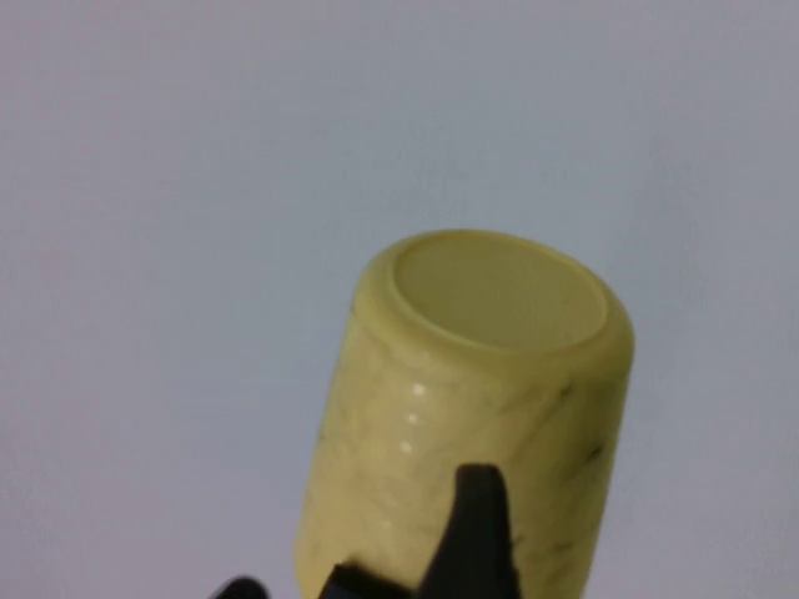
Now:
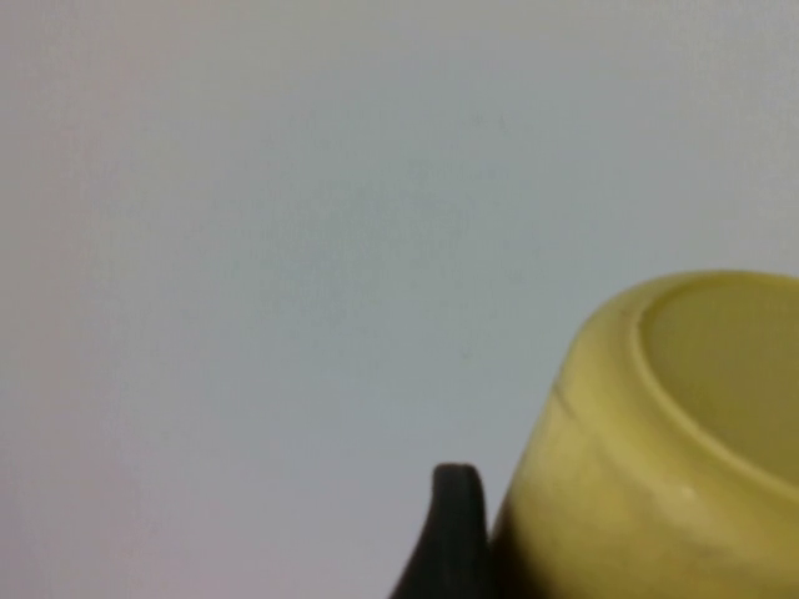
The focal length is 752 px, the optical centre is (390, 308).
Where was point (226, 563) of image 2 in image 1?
[118, 502]
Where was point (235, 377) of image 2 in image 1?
[113, 309]
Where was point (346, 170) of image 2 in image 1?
[221, 78]
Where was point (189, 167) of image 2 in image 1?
[44, 77]
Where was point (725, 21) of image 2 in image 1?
out of view
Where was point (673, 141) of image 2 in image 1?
[562, 45]
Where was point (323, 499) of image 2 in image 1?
[217, 432]
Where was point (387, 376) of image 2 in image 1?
[277, 301]
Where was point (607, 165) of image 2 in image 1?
[496, 71]
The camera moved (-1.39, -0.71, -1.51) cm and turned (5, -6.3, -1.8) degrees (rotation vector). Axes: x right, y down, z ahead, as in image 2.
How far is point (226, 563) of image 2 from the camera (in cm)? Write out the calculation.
In image 1: (118, 502)
Lens distortion: small
Without the rotation = (118, 502) rotated by (-5, 6.3, 1.8) degrees = (196, 559)
Parallax in x = 196 - 226 = -30 px
Pixels from centre = 196 - 390 = -194 px
Depth = (focal length · move right - pixels from centre · move ahead) / parallax = (752 · (-1.39) - (-194) · (-1.51)) / (-30) = (-1045.28 - 292.94) / (-30) = -1338.22 / (-30) = 44.6 cm
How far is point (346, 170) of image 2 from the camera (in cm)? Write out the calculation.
In image 1: (221, 78)
Lens distortion: small
Without the rotation = (221, 78) rotated by (-5, 6.3, 1.8) degrees = (315, 148)
Parallax in x = 315 - 346 = -31 px
Pixels from centre = 315 - 390 = -75 px
Depth = (focal length · move right - pixels from centre · move ahead) / parallax = (752 · (-1.39) - (-75) · (-1.51)) / (-31) = (-1045.28 - 113.25) / (-31) = -1158.53 / (-31) = 37.4 cm
